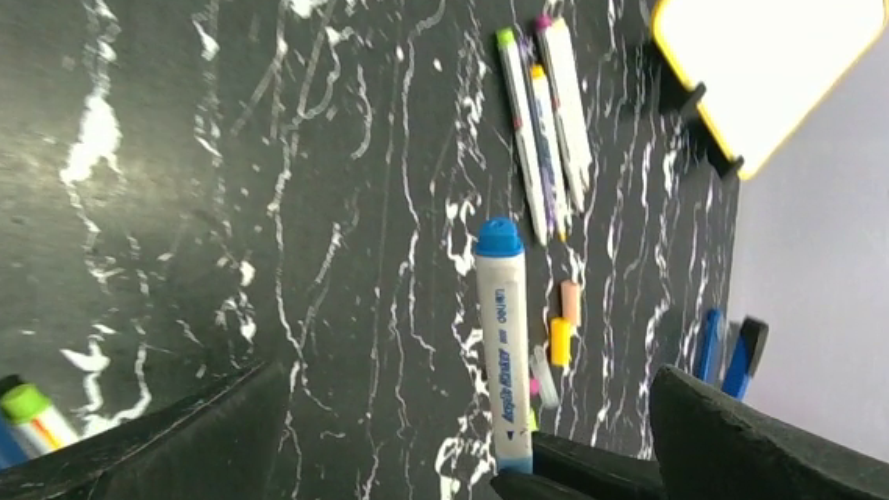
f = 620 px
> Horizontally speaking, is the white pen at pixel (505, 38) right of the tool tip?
yes
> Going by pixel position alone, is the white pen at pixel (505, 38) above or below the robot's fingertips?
above
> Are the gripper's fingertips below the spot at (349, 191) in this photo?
yes
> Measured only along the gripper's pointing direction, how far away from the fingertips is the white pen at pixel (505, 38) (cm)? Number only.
24.4
